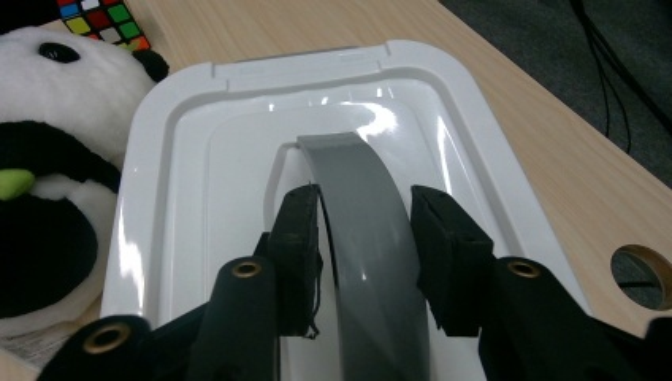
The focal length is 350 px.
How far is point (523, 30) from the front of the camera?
132.3cm

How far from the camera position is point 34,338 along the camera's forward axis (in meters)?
0.218

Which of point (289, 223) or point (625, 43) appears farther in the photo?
point (625, 43)

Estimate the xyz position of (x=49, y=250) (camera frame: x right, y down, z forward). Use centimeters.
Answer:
(-15.7, 3.3, 18.8)

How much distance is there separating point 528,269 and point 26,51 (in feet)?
1.001

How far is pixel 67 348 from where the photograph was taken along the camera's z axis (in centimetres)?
5.3

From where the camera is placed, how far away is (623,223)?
281mm

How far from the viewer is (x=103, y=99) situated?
0.229 m

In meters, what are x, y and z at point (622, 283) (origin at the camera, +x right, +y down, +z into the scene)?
(0.232, 0.075, 0.276)

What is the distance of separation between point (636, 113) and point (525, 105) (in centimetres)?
115.5

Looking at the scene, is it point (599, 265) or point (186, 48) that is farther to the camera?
point (186, 48)

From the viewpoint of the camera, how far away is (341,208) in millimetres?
97

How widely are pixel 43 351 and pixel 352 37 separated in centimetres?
38.1

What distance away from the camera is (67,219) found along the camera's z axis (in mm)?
195

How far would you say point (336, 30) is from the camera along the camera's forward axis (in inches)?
15.19

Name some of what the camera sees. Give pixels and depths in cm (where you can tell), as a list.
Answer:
- grey handle (368, 238): 9.2 cm
- white lid (197, 183)

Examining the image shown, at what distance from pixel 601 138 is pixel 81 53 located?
1.436 feet

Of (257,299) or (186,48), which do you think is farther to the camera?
(186,48)
